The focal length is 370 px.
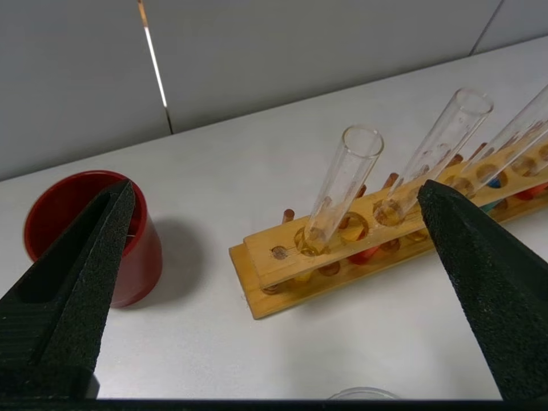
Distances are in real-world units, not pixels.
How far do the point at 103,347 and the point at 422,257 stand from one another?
0.927 ft

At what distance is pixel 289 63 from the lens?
0.394 m

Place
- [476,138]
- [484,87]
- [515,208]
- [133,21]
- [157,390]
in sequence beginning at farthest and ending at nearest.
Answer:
[484,87] > [476,138] > [515,208] > [133,21] > [157,390]

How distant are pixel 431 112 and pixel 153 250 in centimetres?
34.8

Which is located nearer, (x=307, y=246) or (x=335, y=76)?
(x=307, y=246)

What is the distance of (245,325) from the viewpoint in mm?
299

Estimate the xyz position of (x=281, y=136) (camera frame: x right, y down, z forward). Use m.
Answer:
(0.007, -0.075, 0.404)

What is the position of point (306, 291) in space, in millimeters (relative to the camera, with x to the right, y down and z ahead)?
(26, 71, 304)

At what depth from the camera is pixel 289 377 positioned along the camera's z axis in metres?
0.281

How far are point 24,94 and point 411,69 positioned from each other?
438 mm

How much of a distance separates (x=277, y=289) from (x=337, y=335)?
2.37 inches

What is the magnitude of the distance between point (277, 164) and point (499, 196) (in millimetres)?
196

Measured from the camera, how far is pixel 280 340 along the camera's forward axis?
29.5 cm

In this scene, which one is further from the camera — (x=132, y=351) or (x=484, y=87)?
(x=484, y=87)

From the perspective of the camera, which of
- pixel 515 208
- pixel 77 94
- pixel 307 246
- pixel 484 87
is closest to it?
pixel 307 246

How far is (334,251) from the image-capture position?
24.3 centimetres

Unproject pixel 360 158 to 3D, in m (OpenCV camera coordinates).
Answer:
(0.038, -0.020, 0.165)

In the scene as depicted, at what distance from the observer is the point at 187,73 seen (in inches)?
13.87

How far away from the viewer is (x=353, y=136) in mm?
169

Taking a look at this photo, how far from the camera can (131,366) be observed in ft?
0.907

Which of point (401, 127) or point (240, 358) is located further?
point (401, 127)

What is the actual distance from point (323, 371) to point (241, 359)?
0.064m

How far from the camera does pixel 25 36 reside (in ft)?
0.867
